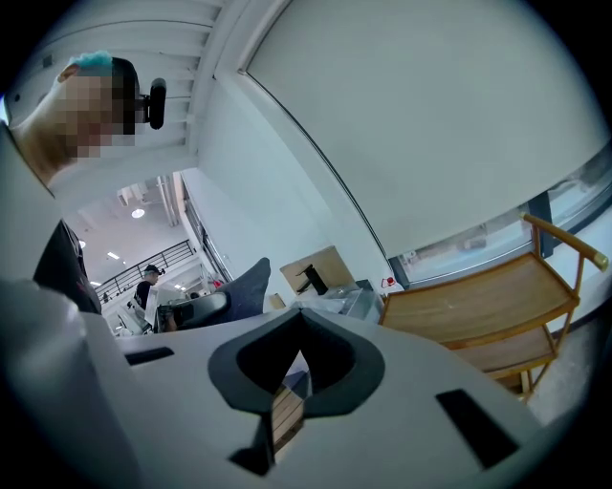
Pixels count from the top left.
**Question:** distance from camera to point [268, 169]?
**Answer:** ~80.6 cm

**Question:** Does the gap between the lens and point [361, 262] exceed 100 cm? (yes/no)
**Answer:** No

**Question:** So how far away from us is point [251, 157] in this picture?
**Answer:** ~85.6 cm

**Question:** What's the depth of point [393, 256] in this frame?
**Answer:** ~74.4 cm

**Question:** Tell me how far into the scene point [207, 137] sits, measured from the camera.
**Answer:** ~118.2 cm

